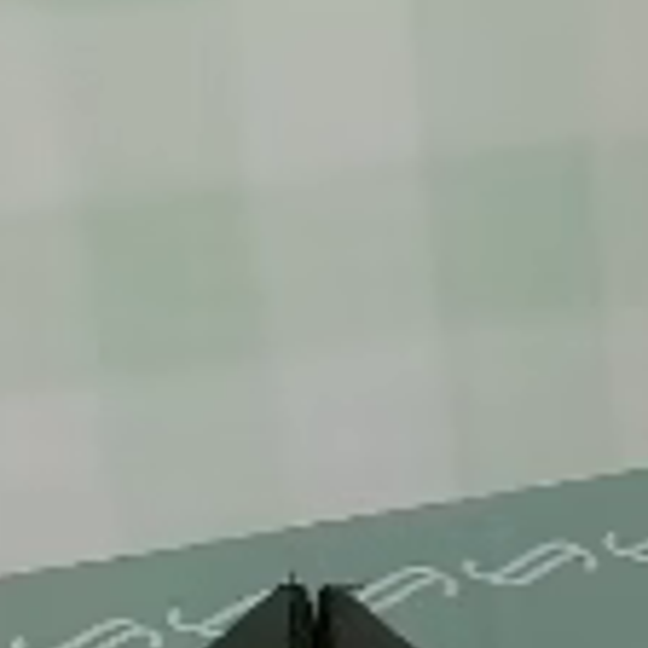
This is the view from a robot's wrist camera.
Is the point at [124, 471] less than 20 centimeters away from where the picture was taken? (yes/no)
no
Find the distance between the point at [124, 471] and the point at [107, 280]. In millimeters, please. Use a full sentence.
From the point at [124, 471] to the point at [107, 280] it is 43 millimeters.
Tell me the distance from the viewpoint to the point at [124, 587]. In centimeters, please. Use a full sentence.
The depth of the point at [124, 587] is 31.1 centimeters.
